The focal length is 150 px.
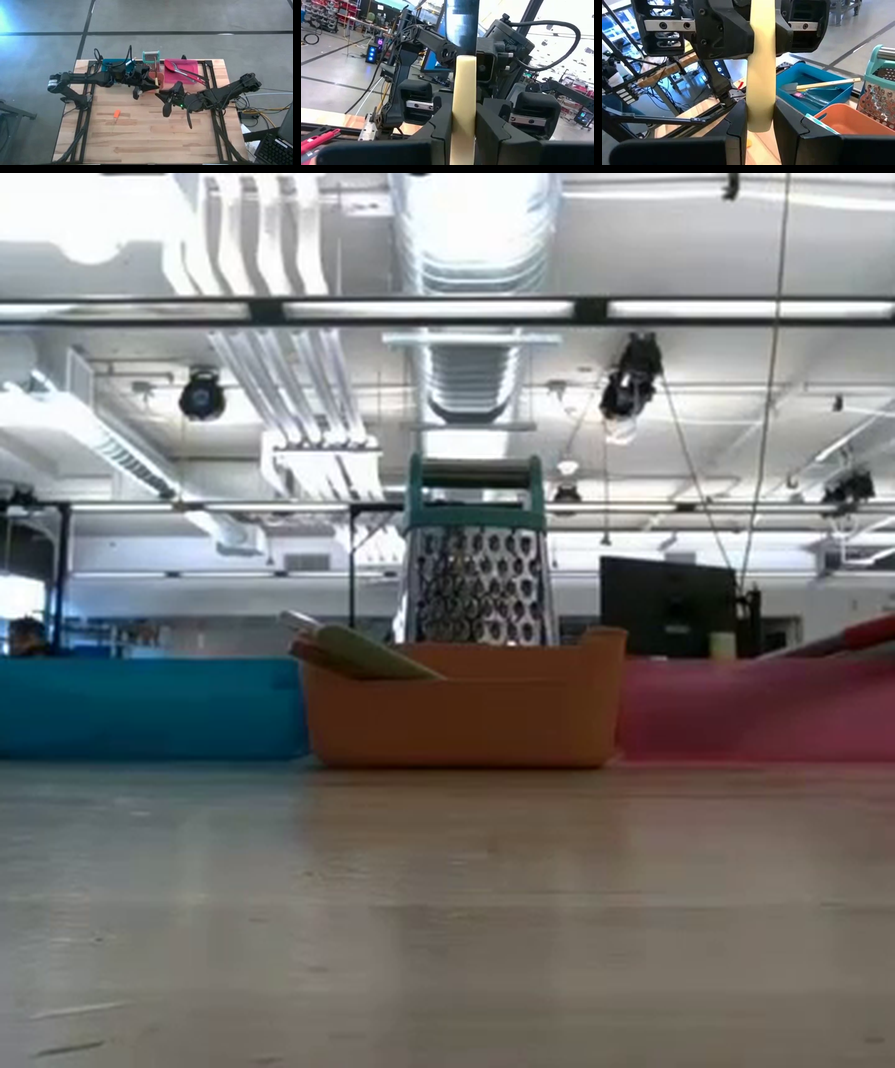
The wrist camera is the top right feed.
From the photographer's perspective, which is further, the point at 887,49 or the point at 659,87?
the point at 659,87

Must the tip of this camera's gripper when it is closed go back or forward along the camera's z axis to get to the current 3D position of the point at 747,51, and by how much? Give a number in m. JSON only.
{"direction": "back", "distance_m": 0.027}

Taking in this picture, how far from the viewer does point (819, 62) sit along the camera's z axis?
2.181 m

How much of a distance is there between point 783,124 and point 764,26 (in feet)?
0.186

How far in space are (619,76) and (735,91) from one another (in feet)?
4.691

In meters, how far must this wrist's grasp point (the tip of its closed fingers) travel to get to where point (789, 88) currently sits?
0.551

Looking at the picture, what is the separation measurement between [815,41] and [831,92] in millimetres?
467

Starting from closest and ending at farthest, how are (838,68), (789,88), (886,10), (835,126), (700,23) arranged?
(700,23) < (835,126) < (789,88) < (838,68) < (886,10)

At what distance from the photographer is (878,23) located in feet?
8.318

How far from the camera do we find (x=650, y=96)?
5.219 ft

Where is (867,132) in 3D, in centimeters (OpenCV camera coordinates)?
(30.8, 13.3, 38.3)

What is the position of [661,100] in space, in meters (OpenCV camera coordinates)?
(-0.866, 0.185, 1.489)

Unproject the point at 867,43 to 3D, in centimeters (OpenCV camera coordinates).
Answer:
(177.7, -57.1, 219.6)

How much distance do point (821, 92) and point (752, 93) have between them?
1.838 ft

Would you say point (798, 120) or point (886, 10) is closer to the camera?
point (798, 120)

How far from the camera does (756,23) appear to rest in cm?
8.7

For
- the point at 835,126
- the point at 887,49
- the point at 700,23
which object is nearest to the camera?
the point at 700,23

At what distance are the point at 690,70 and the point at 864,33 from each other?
3.032 meters

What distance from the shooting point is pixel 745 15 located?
0.149m

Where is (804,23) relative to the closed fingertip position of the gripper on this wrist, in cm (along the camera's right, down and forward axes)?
(5.0, -8.1, 5.0)

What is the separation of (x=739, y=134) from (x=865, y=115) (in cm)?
43.1

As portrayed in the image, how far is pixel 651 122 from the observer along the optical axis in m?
0.513

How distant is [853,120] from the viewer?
0.404m

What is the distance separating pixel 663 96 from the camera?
1.456 metres

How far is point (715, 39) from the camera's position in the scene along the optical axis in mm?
131

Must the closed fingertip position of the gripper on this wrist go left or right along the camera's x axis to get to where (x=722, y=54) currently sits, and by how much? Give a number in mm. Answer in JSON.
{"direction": "left", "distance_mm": 30}

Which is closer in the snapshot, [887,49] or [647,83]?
[887,49]
